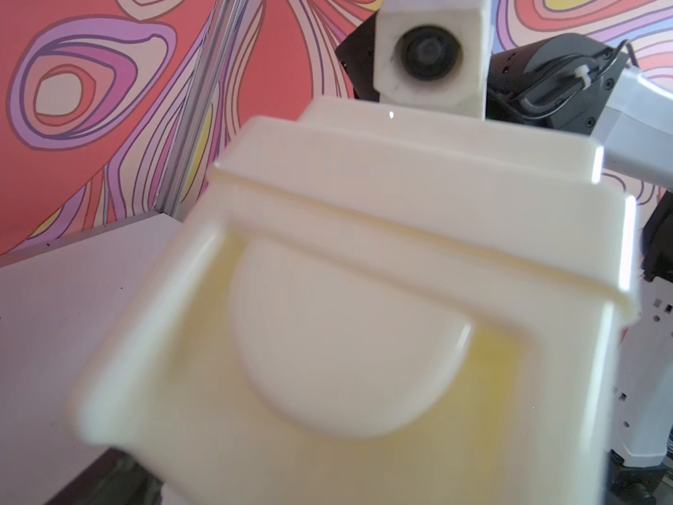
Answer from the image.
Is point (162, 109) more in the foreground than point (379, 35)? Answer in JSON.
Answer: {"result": false}
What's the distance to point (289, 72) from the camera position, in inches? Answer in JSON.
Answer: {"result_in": 23.5}
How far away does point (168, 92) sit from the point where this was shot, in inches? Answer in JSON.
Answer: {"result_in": 21.6}
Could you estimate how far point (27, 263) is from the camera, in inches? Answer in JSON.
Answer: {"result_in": 14.5}
